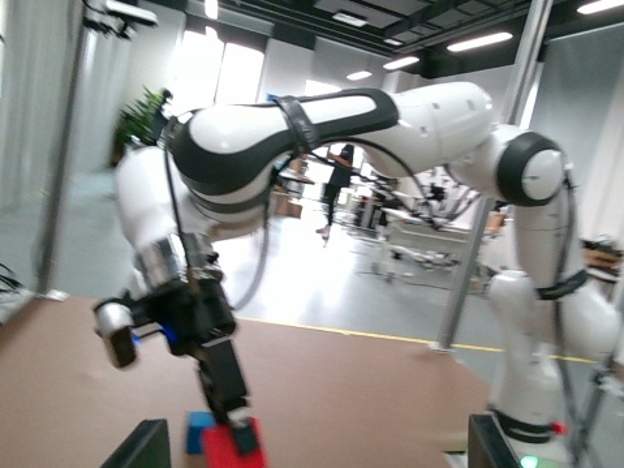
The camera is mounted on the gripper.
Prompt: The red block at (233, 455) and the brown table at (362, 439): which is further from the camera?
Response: the brown table

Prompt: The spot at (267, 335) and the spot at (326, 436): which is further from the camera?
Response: the spot at (267, 335)

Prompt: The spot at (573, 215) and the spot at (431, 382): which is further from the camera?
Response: the spot at (431, 382)

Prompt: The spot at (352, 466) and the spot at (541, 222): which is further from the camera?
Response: the spot at (352, 466)

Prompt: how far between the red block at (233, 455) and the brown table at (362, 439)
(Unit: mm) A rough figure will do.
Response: about 477 mm

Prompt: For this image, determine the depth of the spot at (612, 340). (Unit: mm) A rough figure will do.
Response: about 834 mm

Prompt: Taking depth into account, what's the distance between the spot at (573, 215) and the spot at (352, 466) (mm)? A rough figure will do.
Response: about 580 mm

